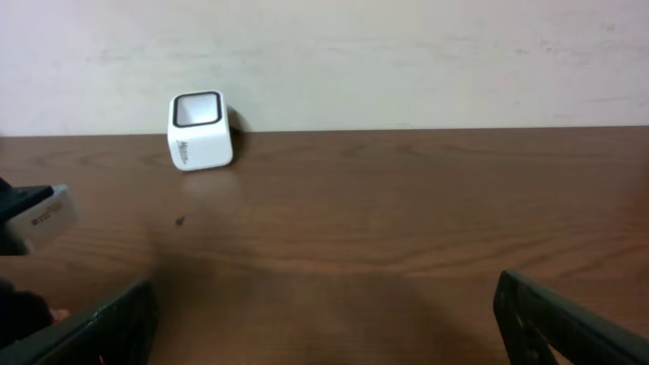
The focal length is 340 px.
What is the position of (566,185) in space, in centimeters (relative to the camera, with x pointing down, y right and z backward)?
(0.3, 30.7, -42.4)

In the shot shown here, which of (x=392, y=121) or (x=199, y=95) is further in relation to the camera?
(x=392, y=121)

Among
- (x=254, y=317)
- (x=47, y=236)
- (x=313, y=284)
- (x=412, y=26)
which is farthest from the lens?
(x=412, y=26)

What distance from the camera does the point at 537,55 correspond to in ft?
1.672

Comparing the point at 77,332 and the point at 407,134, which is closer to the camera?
the point at 77,332

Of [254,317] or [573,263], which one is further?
[573,263]

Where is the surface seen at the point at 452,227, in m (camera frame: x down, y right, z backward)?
(0.049, 0.139, -0.365)

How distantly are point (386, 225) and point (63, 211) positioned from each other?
11.31 inches

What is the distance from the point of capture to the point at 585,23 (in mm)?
483

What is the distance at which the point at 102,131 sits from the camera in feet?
2.088

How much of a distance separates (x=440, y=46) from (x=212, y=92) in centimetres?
36.2

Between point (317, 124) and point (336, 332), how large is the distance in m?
0.401

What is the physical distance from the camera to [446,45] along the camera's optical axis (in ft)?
1.678

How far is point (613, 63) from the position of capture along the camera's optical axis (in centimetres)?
50.9

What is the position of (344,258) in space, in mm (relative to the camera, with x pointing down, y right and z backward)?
(75, 19, -331)

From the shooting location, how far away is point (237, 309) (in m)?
0.283

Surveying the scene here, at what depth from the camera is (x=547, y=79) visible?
1.733ft

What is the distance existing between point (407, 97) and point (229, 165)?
0.309 metres

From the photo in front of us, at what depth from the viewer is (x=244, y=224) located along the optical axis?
38.3 cm

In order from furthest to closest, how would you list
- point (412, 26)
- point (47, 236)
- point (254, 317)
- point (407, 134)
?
point (407, 134)
point (412, 26)
point (254, 317)
point (47, 236)

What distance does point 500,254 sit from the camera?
327 mm

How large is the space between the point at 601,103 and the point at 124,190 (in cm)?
74.4

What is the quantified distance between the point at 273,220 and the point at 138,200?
7.54 inches
